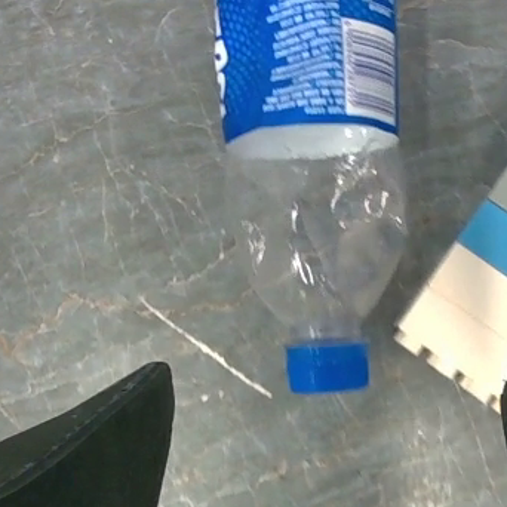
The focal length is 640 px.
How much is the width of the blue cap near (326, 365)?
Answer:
About 1.8 cm
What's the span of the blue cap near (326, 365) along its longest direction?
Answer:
About 2.9 cm
